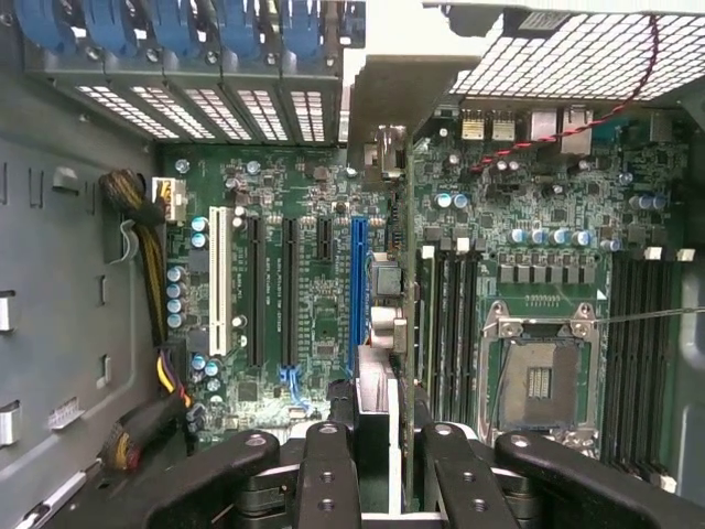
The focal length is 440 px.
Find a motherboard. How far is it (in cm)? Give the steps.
Pixel: (280, 241)
Edge pixels: (168, 275), (622, 288)
Span in the image = √((622 - 168)² + (288 - 275)²) = 454 px
Real span ≈ 27.5 cm
Depth = focal length · real span / span in the image = 440 · 27.5 / 454 = 26.7 cm
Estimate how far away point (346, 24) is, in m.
0.15
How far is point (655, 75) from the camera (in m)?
0.19
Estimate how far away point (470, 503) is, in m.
0.08
